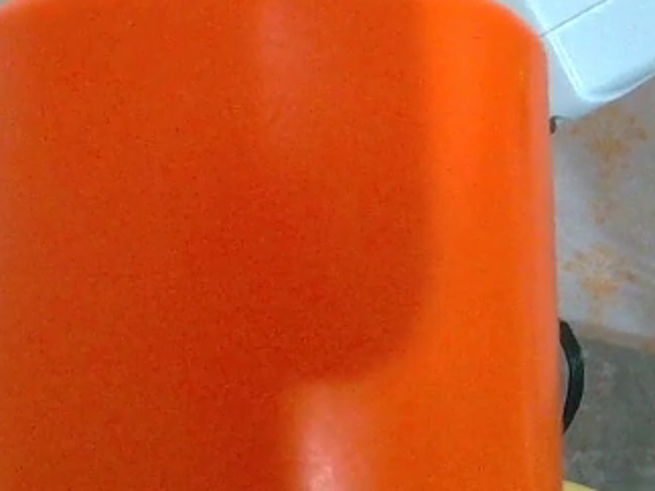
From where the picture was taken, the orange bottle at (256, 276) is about 5.1 centimetres away.
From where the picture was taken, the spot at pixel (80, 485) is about 5.2 centimetres away.
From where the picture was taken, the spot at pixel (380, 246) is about 5.3 centimetres away.
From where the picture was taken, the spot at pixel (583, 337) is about 66.8 centimetres away.
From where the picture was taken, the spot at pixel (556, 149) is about 69.5 centimetres away.
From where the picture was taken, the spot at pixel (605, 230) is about 69.6 centimetres away.
